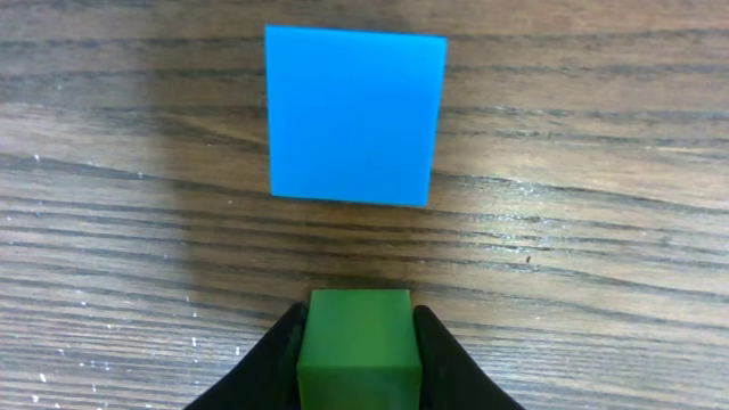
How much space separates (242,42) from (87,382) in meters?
0.115

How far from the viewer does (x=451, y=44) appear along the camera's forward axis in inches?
3.07

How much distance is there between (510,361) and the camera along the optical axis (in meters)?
0.108

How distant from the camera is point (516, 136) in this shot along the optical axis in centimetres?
8.4

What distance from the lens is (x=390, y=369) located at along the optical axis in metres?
0.074

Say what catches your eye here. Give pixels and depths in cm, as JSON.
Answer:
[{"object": "blue cube", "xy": [354, 114], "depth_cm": 5.8}, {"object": "green cube", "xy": [355, 331], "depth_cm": 8.4}]

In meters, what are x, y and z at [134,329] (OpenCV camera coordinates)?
(-0.067, 0.035, 0.108)

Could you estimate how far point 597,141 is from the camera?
0.084 meters

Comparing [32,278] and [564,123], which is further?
[32,278]

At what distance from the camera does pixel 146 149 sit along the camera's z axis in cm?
8.8

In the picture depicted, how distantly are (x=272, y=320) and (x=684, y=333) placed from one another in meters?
0.114

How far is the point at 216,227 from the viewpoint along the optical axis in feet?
0.311

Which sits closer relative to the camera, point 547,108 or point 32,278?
point 547,108

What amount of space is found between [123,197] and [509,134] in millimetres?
95

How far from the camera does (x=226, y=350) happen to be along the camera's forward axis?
0.110 metres

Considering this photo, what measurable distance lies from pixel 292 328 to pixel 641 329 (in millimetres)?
95

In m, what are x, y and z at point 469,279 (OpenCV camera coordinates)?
(0.028, 0.019, 0.098)

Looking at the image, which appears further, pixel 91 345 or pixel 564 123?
pixel 91 345
